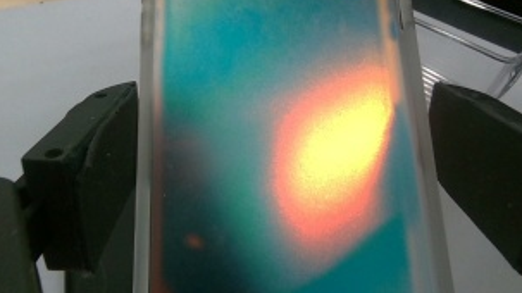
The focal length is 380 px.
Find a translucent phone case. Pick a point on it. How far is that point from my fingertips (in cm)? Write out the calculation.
Where the fingertips would meet: pixel (278, 106), depth ≈ 11.2 cm
Translucent phone case: pixel (288, 205), depth ≈ 8.5 cm
Forward = object depth - fingertip depth = 8.5 - 11.2 = -2.7 cm
Right of the fingertips ≈ 0.0 cm
Down from the fingertips ≈ 2.2 cm
Straight-line distance = √(forward² + right² + down²) = √((-2.7)² + 0.0² + 2.2²) = 3.5 cm
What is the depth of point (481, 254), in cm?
19.9
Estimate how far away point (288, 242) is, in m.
0.083
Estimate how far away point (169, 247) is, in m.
0.084
